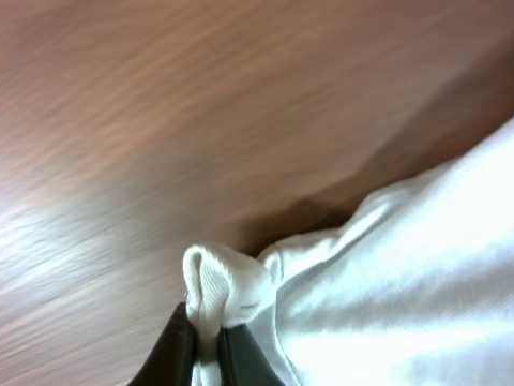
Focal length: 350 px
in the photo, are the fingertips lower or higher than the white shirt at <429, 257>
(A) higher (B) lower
B
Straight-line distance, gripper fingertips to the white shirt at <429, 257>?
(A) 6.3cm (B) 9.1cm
A
